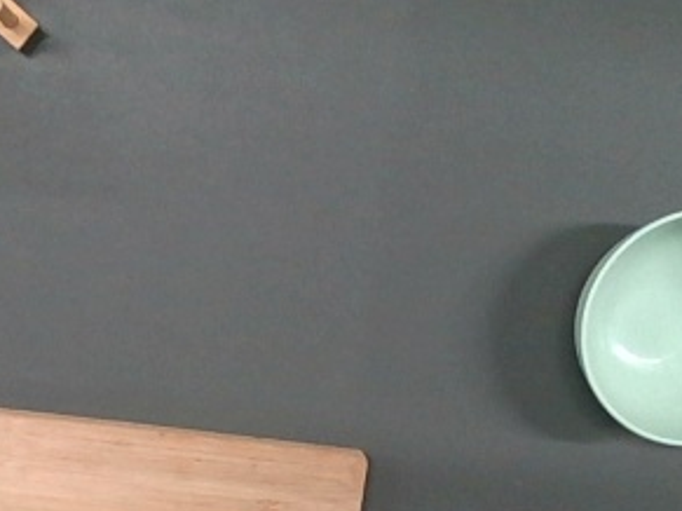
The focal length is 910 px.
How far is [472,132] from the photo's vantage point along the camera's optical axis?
22.47 inches

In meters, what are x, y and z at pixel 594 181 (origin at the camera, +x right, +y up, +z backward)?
(0.149, 0.042, -0.582)

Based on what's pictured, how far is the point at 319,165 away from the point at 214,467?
19.5cm

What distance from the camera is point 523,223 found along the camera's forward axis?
57.8cm

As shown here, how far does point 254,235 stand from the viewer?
1.827 feet

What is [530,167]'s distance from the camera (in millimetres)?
577

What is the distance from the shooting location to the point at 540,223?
1.901ft

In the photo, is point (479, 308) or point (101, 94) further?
point (479, 308)

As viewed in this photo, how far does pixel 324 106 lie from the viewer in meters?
0.558

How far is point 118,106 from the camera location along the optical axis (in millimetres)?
542

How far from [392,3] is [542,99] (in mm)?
105

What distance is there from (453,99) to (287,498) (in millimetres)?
260

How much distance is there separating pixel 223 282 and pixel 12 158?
0.147 m

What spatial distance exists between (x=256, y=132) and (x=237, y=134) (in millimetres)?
11

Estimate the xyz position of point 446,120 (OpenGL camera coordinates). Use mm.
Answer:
(60, 78, -569)

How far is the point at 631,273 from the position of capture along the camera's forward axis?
22.78 inches

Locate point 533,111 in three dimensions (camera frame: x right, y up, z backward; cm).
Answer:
(11.1, 8.3, -57.5)

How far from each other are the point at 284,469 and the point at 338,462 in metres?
0.034

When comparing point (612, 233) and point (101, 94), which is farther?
point (612, 233)

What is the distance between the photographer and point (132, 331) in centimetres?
54.9

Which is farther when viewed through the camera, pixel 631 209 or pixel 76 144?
pixel 631 209
